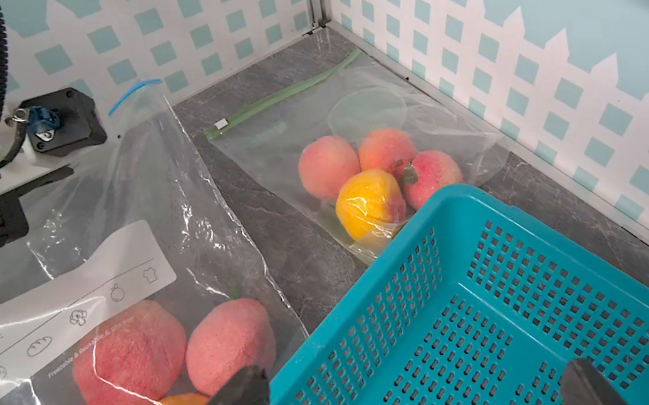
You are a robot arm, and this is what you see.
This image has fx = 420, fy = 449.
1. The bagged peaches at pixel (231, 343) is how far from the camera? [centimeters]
I'd say 38.2 centimeters.
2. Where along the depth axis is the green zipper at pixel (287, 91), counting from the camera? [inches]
25.0 inches.
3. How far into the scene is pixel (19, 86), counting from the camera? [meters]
About 0.600 meters.
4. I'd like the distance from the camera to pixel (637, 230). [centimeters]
Maybe 46.2 centimeters.
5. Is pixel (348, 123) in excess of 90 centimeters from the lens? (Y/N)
N
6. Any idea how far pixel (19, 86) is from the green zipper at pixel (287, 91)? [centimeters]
Best guess: 31.9 centimeters.
